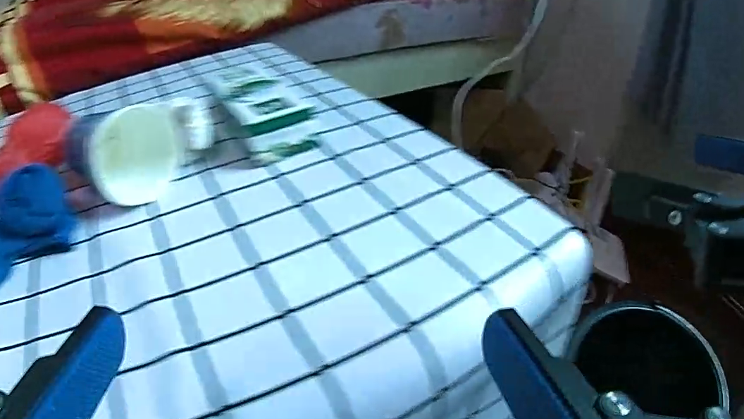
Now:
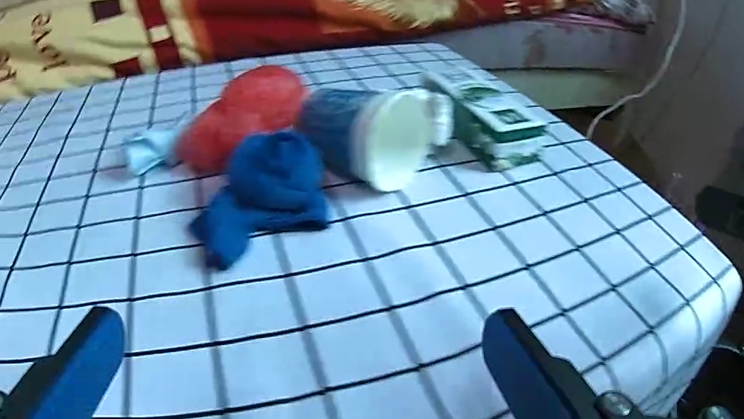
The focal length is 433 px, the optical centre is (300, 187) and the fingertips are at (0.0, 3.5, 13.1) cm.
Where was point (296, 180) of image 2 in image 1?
[38, 207]
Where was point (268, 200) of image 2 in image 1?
[21, 229]
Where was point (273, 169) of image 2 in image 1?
[16, 200]
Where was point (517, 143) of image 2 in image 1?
[277, 133]
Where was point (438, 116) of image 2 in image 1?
[191, 121]
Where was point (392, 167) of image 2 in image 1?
[137, 181]
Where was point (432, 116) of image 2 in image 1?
[187, 121]
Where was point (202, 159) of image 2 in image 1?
out of view
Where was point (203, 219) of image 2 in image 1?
out of view
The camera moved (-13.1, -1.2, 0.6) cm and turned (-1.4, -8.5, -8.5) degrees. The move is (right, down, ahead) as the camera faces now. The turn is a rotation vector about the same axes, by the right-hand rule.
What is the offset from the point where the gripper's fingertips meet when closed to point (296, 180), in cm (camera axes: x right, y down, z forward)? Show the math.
Match in image 1: (38, 207)
Lens distortion: too large to triangulate
Depth by eye ≈ 26.2 cm
Right of the camera = (x − centre x) × depth / focal length = (296 − 300) × 26.2 / 433 = -0.2 cm
Down from the camera = (y − centre y) × depth / focal length = (180 − 187) × 26.2 / 433 = -0.4 cm
Offset = (right, down, depth) − fingertips = (-0.2, -0.4, 26.2) − (0.0, 3.5, 13.1) = (-0.2, -3.9, 13.1) cm
If I closed now, would that point be between the fingertips? no
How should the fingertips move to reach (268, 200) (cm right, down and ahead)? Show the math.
Match in image 1: (21, 229)
Lens distortion: too large to triangulate
Depth by eye ≈ 26.2 cm
Right of the camera = (x − centre x) × depth / focal length = (268 − 300) × 26.2 / 433 = -1.9 cm
Down from the camera = (y − centre y) × depth / focal length = (200 − 187) × 26.2 / 433 = 0.8 cm
Offset = (right, down, depth) − fingertips = (-1.9, 0.8, 26.2) − (0.0, 3.5, 13.1) = (-1.9, -2.7, 13.1) cm
If I closed now, would that point be between the fingertips? no
